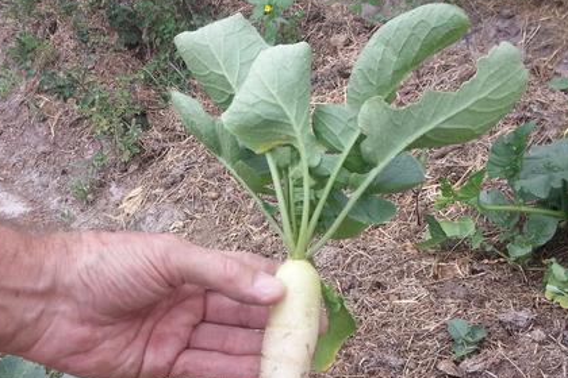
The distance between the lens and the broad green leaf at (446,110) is 50.8 centimeters.
